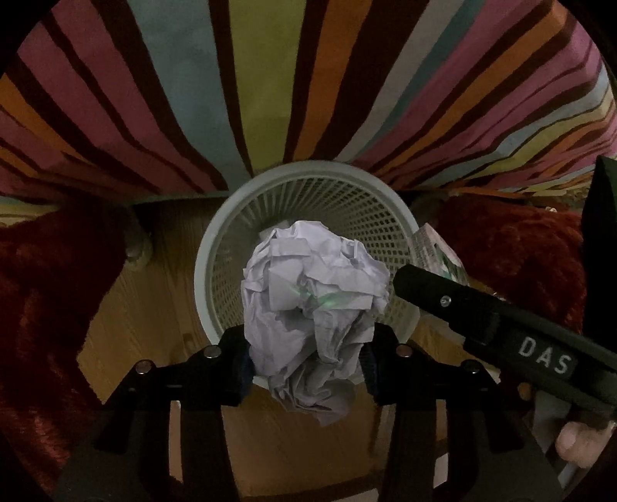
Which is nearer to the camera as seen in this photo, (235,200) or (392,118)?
(392,118)

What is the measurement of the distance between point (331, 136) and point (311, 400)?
16.7 cm

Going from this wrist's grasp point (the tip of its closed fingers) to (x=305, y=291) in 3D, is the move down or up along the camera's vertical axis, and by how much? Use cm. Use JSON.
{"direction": "up", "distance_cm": 2.3}

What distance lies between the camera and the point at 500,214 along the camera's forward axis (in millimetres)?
250

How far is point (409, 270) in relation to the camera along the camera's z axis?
0.117 meters

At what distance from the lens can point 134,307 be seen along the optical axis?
1.299ft

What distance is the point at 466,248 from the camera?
0.296 metres

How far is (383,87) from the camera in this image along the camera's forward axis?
0.345 ft

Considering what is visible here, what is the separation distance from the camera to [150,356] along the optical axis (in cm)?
40.7

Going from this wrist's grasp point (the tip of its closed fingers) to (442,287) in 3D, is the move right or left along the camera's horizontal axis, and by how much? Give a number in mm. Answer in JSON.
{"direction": "right", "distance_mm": 60}

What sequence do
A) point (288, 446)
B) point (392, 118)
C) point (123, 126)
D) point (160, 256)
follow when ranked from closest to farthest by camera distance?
point (123, 126) < point (392, 118) < point (160, 256) < point (288, 446)

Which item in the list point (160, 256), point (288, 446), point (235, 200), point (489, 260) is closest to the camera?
point (235, 200)

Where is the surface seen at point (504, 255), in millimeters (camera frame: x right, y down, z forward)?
(255, 5, 230)

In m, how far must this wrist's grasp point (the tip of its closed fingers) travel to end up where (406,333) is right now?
0.186

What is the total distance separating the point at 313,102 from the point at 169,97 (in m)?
0.082

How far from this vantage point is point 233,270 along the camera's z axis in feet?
1.002

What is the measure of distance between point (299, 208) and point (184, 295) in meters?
0.287

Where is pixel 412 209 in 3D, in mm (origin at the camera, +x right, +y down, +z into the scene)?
(218, -87, 456)

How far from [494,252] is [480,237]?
3.4 centimetres

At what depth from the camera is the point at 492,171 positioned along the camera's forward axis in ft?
0.745

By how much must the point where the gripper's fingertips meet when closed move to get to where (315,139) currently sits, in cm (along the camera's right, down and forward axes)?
(0.6, -12.0, 3.7)

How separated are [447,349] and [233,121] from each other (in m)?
0.721

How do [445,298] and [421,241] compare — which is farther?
[421,241]

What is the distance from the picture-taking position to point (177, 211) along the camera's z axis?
40.8 cm

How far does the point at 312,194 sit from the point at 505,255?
0.268 m

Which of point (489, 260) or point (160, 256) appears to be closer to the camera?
point (489, 260)

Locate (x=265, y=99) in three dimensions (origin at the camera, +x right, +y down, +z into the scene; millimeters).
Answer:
(-24, -84, 111)
